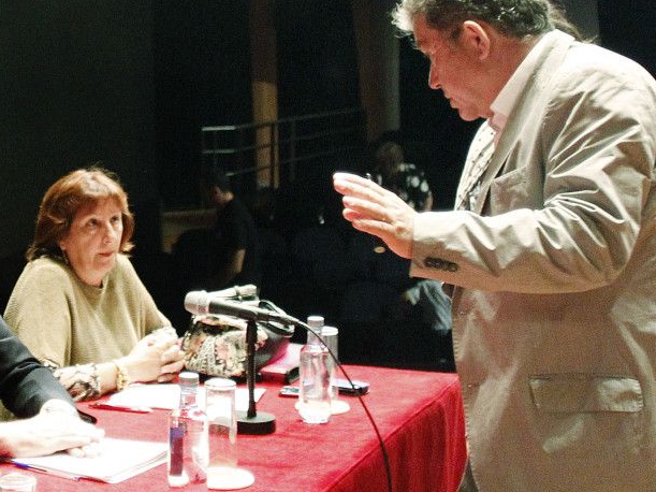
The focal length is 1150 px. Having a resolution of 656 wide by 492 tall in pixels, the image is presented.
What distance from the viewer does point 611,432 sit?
1813 millimetres

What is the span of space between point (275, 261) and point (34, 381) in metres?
3.94

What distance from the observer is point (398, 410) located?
8.64ft

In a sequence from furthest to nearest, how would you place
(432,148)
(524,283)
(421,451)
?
1. (432,148)
2. (421,451)
3. (524,283)

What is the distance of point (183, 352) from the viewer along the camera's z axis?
289cm

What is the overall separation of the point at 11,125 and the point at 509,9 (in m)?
4.97

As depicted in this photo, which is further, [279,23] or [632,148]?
[279,23]

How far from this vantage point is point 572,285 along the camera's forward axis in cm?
173

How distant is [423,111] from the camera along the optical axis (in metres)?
6.13

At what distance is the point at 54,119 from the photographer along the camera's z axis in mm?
6584

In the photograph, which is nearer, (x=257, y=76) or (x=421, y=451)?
(x=421, y=451)

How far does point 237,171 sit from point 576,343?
4.68 meters

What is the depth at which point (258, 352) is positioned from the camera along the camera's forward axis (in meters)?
2.92

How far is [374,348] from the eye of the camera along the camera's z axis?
6267 millimetres

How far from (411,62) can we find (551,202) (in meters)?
4.49

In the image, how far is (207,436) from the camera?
6.44ft

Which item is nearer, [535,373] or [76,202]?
[535,373]

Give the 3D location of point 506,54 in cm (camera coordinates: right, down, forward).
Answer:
(29, -31, 192)

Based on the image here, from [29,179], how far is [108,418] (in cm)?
430

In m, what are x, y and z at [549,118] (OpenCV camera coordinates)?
(0.34, -0.20, 1.81)

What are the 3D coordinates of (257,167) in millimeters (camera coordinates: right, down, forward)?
(-394, -439, 6377)

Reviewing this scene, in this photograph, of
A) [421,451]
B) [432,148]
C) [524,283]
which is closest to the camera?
[524,283]

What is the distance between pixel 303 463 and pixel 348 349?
420 cm
